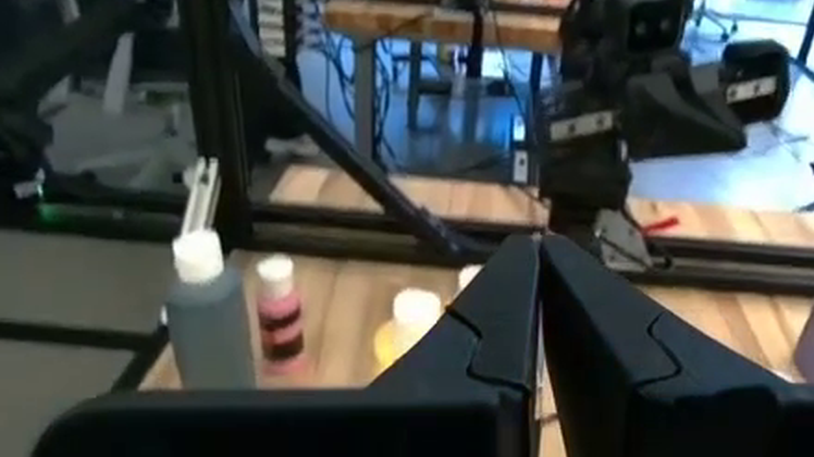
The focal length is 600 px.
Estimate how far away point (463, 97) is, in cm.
286.5
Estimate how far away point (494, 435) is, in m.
0.03
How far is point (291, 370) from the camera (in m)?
0.49
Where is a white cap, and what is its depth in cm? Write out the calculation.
Pixel: (197, 250)
Endpoints: (195, 232), (202, 282)
Size in the image = sqrt((202 - 195)**2 + (282 - 232)**2) = 50 px
Real size ~ 3.2 cm
Distance from the camera = focal length * real size / size in the image = 600 * 3.2 / 50 = 38.4 cm
